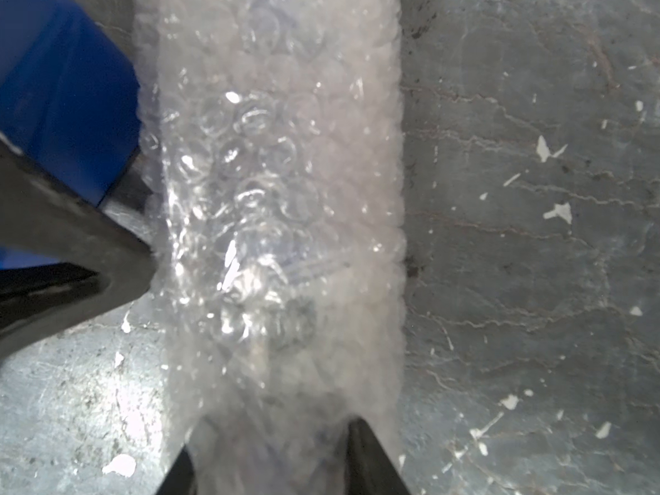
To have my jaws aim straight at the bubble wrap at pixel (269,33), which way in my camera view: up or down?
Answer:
Up
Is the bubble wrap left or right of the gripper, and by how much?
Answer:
Left 0.5 centimetres
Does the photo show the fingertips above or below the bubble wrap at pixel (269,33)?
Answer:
Below
